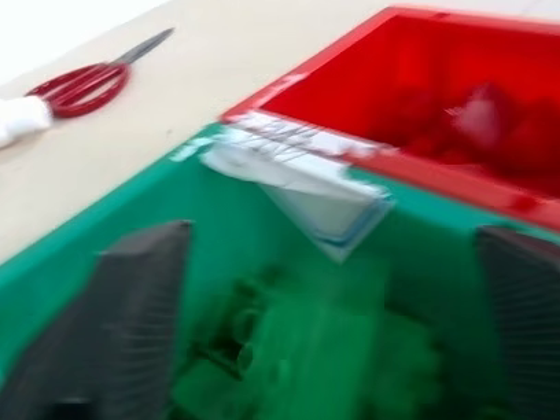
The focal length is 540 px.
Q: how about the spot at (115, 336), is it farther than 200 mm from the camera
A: no
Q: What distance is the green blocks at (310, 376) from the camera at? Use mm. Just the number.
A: 167
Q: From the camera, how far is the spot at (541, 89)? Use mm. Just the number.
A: 236
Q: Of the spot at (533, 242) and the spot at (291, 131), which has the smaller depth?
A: spot at (533, 242)
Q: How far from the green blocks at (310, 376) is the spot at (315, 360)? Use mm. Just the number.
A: 6
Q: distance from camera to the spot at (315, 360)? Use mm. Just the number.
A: 171
